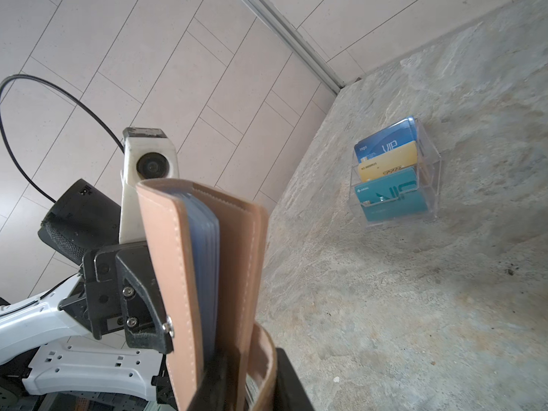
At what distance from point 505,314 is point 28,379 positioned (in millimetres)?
570

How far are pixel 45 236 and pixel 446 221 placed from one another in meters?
0.448

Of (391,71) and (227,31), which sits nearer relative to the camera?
(391,71)

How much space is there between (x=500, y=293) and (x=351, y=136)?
414mm

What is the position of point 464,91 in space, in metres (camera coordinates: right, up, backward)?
(0.283, 0.159, -0.428)

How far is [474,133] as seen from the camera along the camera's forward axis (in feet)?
1.236

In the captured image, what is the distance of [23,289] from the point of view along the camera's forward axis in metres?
0.542

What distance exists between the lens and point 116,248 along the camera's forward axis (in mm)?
165

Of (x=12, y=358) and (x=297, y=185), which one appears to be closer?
(x=12, y=358)

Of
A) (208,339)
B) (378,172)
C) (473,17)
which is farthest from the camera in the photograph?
(473,17)

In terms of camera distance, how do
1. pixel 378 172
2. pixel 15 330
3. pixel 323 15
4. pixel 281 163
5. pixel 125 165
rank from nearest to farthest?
1. pixel 125 165
2. pixel 15 330
3. pixel 378 172
4. pixel 323 15
5. pixel 281 163

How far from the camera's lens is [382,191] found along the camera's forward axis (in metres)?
0.386

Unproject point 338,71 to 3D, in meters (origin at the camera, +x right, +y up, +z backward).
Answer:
(0.182, 0.367, -0.794)

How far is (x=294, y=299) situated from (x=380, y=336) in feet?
0.584

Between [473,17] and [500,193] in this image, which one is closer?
[500,193]

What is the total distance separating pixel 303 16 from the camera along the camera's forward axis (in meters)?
0.695

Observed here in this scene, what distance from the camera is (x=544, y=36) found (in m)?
0.381

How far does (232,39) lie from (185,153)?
0.319 meters

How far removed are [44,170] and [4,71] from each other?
0.689ft

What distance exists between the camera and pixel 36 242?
0.547 m

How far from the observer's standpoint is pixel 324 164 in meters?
0.636

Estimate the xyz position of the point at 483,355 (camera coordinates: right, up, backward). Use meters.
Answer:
(0.186, -0.126, -0.242)

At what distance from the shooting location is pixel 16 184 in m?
0.523
